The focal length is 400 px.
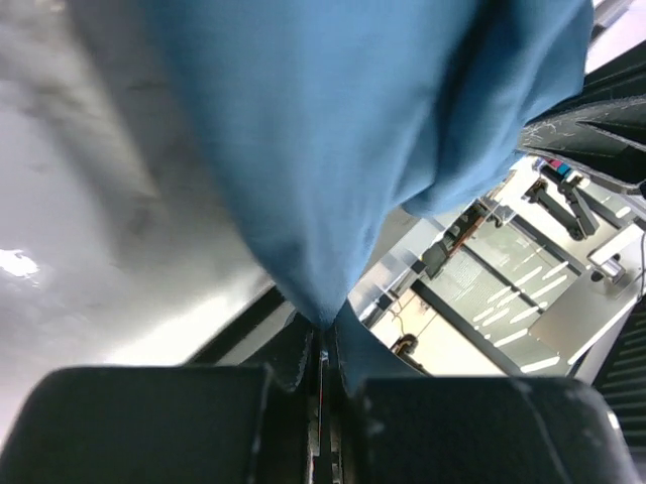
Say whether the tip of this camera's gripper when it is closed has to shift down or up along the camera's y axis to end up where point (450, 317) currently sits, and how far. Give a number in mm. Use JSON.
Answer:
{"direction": "down", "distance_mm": 623}

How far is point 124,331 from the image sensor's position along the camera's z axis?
10.6cm

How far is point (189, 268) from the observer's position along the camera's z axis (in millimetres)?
110

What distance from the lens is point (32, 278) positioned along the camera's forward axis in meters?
0.068

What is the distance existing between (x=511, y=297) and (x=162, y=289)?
4.028m

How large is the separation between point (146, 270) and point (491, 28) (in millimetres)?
129

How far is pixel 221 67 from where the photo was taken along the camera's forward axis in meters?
0.064

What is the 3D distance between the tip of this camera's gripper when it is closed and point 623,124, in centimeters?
17.2

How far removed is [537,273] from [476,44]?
4.179m

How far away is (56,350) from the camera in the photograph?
8.8 centimetres

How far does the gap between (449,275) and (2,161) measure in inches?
156.75

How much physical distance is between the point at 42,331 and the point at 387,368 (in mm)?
70

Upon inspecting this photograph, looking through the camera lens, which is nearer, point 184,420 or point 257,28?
point 184,420

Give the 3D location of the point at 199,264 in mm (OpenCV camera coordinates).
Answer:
(-37, 6, 112)

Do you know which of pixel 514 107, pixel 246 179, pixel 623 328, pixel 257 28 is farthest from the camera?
pixel 623 328

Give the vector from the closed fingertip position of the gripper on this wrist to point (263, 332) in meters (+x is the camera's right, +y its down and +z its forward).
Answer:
(-0.035, 0.032, 0.077)

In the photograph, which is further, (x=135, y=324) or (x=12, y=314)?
(x=135, y=324)

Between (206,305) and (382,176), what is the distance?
75 mm

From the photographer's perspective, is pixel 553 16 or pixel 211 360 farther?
pixel 211 360

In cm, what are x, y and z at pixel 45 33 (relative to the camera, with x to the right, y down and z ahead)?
(-3.2, -2.4, 4.4)

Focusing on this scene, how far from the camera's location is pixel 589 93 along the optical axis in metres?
0.184

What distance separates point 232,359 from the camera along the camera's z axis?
0.707 feet

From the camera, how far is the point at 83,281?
7.9 cm

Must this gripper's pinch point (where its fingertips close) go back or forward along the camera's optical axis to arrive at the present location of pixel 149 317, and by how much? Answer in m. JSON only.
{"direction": "back", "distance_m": 0.037}

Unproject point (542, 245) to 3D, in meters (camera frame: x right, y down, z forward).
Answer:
(2.144, 0.018, 3.937)

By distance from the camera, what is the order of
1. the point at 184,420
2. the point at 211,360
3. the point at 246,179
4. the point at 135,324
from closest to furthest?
the point at 184,420
the point at 246,179
the point at 135,324
the point at 211,360

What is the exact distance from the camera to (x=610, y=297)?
0.875m
